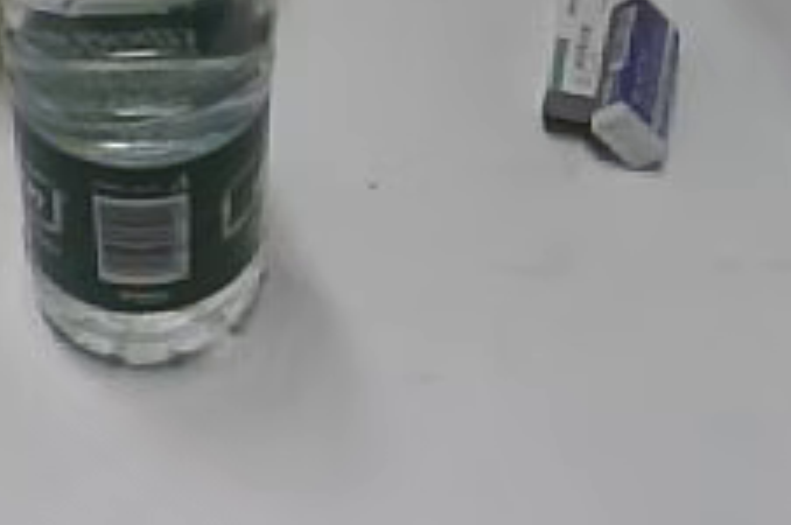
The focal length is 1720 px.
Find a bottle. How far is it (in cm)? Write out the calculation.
Location: (138, 8)
Edges: (1, 7), (271, 7)
Size in pixels = 271 − 1 = 270 px
Physical size ≈ 5.4 cm
Depth = focal length × physical size / size in pixels = 1720 × 5.4 / 270 = 34.4 cm
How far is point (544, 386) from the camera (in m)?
0.422
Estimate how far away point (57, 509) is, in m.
0.398
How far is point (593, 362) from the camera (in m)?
0.426
